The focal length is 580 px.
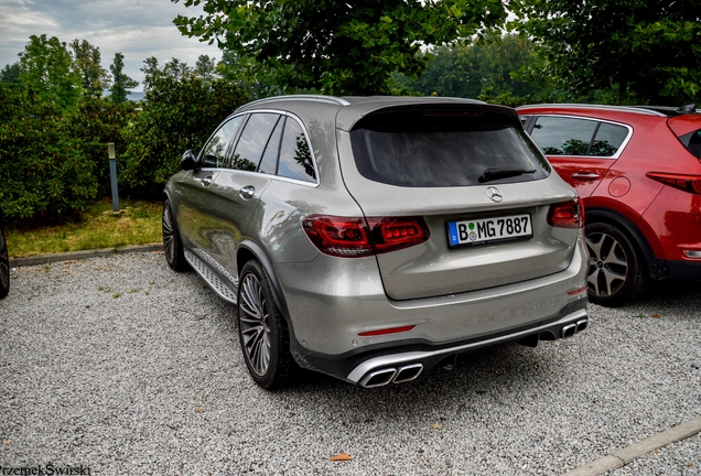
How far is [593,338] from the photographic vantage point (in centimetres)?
449

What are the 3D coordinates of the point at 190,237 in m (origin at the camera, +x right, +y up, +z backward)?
(-1.52, 0.01, -5.45)

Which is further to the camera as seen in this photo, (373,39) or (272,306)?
(373,39)

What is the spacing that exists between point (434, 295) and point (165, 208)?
438 centimetres

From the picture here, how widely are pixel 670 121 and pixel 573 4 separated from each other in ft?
21.5

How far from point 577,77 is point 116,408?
1093 cm

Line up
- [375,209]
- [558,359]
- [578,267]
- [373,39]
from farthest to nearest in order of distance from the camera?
1. [373,39]
2. [558,359]
3. [578,267]
4. [375,209]

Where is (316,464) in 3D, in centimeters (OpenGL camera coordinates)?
(-17, -113, -287)

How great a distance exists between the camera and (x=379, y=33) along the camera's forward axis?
6680mm

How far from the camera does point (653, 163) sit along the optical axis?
4.77 meters

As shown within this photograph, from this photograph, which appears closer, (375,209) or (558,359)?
(375,209)

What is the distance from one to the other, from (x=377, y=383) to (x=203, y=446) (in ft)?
3.26

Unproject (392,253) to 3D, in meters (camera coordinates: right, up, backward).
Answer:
(0.21, -0.08, -2.84)

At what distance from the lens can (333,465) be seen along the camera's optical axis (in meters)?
2.87

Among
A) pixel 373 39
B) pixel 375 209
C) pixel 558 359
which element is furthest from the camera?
pixel 373 39

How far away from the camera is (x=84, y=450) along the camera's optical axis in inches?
117

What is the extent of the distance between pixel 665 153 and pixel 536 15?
7322mm

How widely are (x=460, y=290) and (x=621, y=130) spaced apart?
3.11 meters

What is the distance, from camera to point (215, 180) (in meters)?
4.62

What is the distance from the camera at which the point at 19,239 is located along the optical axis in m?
7.54

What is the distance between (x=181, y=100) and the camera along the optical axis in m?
9.45

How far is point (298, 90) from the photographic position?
790cm

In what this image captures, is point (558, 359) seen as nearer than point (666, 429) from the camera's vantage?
No
